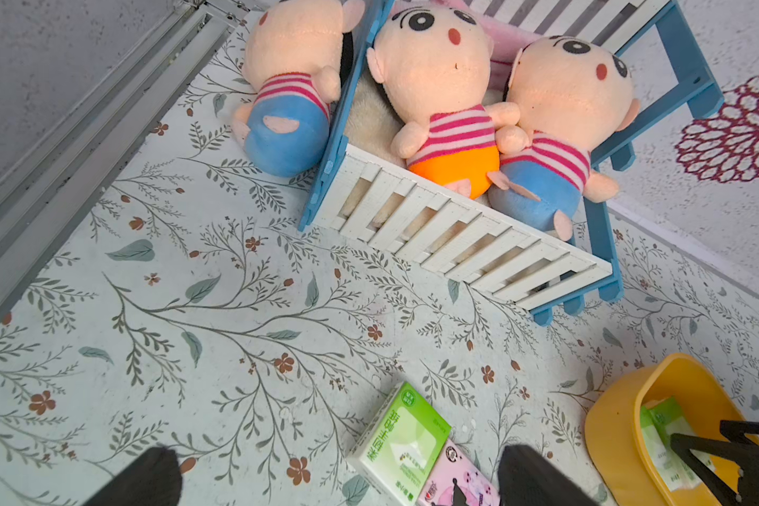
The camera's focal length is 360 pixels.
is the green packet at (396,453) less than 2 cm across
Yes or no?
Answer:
No
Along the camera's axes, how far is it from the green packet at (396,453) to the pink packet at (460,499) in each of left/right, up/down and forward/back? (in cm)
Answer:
Right 5.1 cm / down 3.6 cm / forward 0.5 cm
